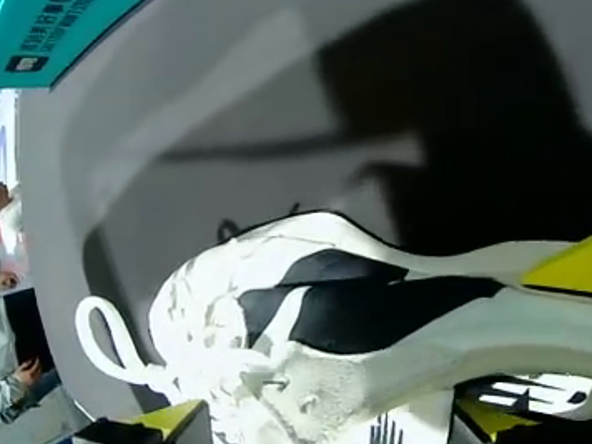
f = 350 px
The depth of the point at (80, 355) is 49.8 centimetres.
In camera coordinates, the point at (481, 32) has a depth of 13.2 centimetres.
In the real scene, the point at (150, 192) and the point at (55, 318) are separated by 48.9 centimetres, point to point.
Looking at the point at (55, 318) and the point at (150, 192), the one further back is the point at (55, 318).
